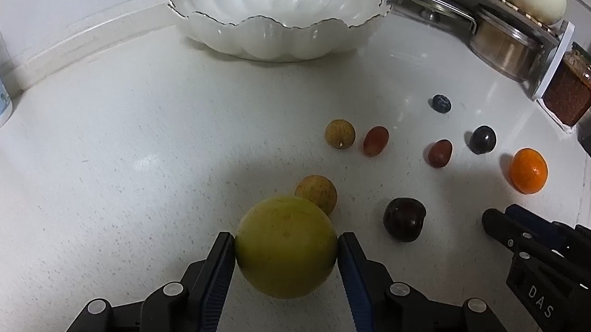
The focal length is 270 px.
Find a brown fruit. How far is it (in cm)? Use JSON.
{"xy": [338, 135], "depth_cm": 19.9}
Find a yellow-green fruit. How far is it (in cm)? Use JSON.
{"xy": [285, 240], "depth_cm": 10.0}
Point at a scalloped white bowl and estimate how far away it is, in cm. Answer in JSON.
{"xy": [285, 16], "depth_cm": 37.5}
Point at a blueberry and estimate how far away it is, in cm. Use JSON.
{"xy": [441, 104], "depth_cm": 24.6}
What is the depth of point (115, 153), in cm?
19.7
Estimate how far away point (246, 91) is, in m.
0.253
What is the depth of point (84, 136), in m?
0.209
